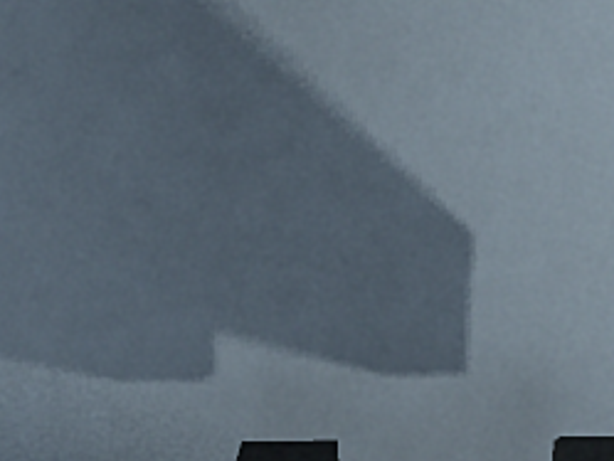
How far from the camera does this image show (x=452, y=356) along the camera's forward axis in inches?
4.48

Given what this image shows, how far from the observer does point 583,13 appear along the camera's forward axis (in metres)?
0.10

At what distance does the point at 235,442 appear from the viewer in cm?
11.8

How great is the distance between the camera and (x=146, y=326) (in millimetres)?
112
